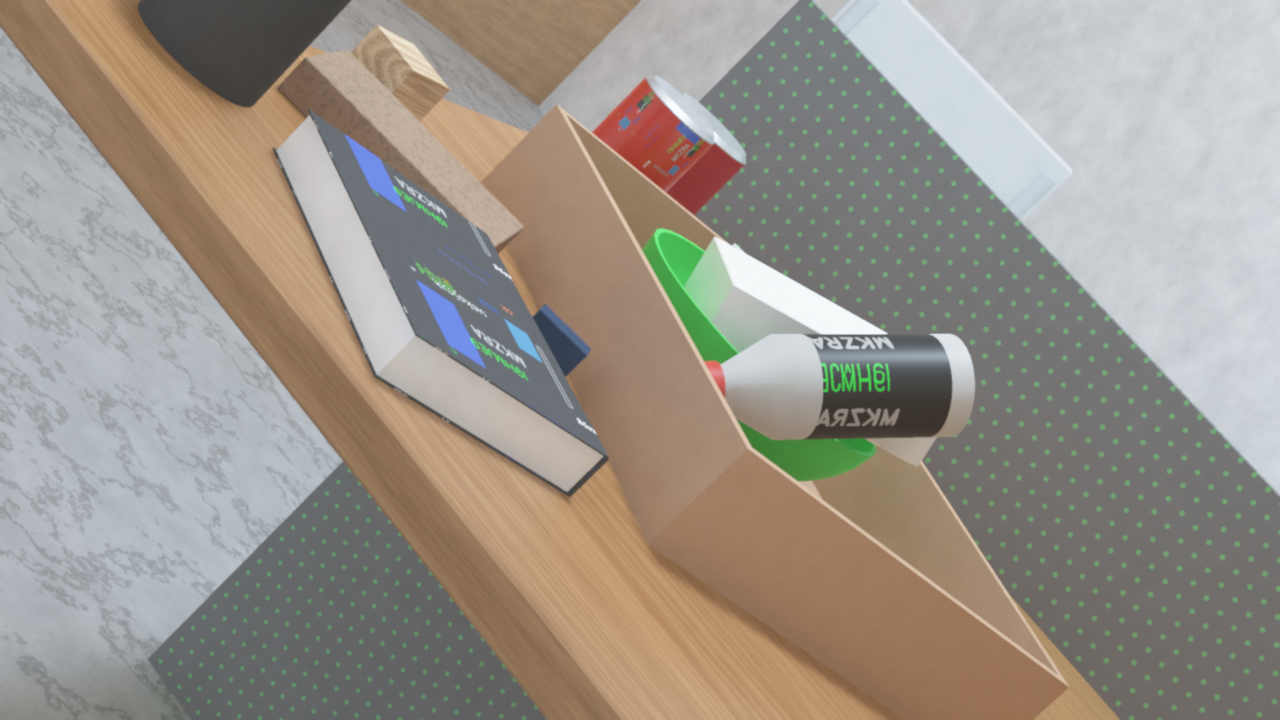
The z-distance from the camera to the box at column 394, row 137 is 1.39 meters.
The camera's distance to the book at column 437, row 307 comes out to 1.18 meters.
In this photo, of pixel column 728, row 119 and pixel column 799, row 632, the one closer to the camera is pixel column 799, row 632.
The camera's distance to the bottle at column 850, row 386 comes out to 1.37 meters.
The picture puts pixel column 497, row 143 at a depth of 1.72 meters.
